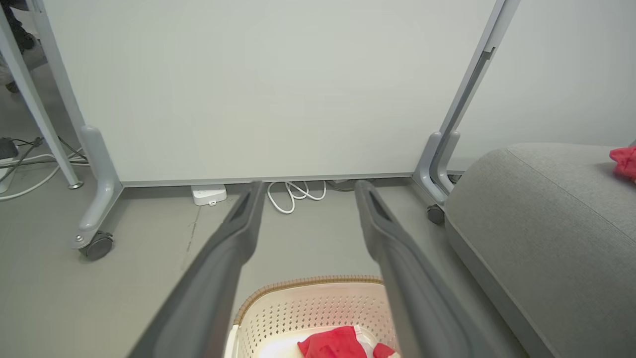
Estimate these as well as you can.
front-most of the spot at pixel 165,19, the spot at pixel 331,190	the spot at pixel 165,19
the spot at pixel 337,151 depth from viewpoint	73.9 centimetres
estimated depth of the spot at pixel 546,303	39.1 centimetres
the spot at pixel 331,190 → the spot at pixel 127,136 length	60.0 centimetres
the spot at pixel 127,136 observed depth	57.9 centimetres
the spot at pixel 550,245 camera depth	39.4 centimetres
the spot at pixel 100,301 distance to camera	47.1 centimetres
